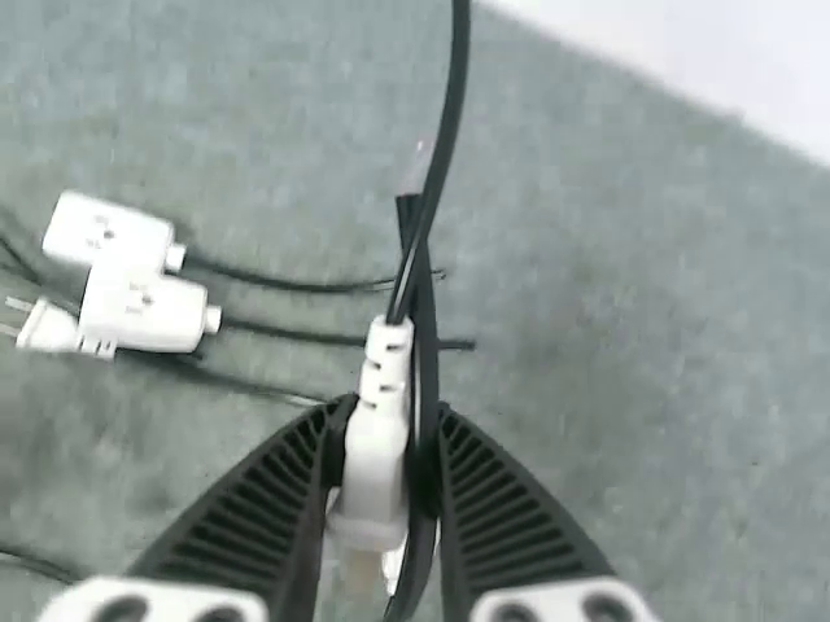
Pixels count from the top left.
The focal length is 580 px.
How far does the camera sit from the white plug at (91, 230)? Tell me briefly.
It's roughly 260mm from the lens.
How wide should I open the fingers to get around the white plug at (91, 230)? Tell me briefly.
Close to 26mm.
